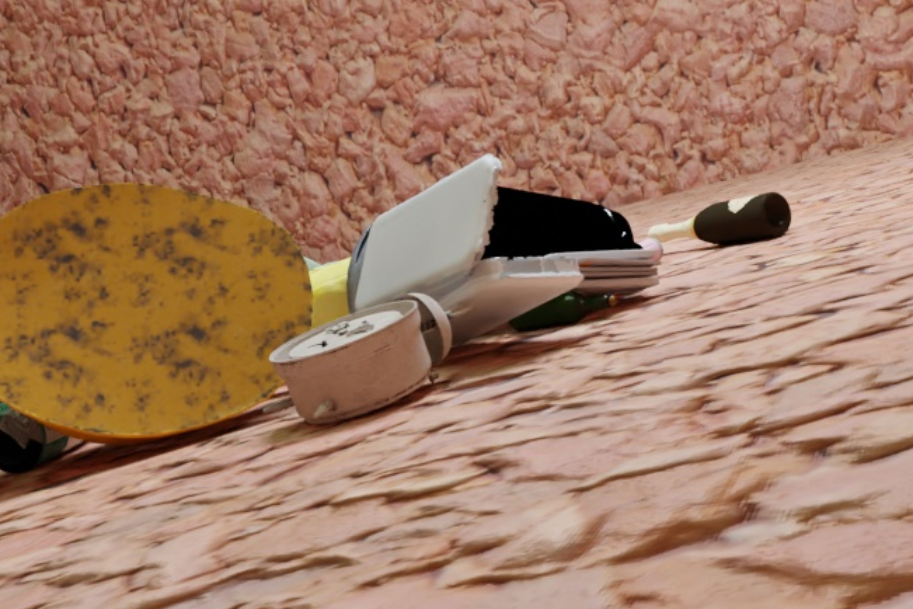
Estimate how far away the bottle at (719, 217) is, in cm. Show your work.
Edge pixels: (647, 235), (789, 207)
True size ≈ 15.5 cm
Apparent size = √((789 − 647)² + (235 − 207)²) = 145 px
Focal length ≈ 1290 px
Depth = focal length × true size / apparent size = 1290 × 15.5 / 145 = 137.9 cm
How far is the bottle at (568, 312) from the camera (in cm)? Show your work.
Edge pixels: (509, 324), (615, 302)
True size ≈ 8.7 cm
Apparent size = √((615 − 509)² + (324 − 302)²) = 108 px
Depth = focal length × true size / apparent size = 1290 × 8.7 / 108 = 103.9 cm
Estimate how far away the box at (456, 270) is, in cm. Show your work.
Edge pixels: (349, 309), (582, 279)
True size ≈ 18.0 cm
Apparent size = √((582 − 349)² + (309 − 279)²) = 235 px
Depth = focal length × true size / apparent size = 1290 × 18.0 / 235 = 98.8 cm
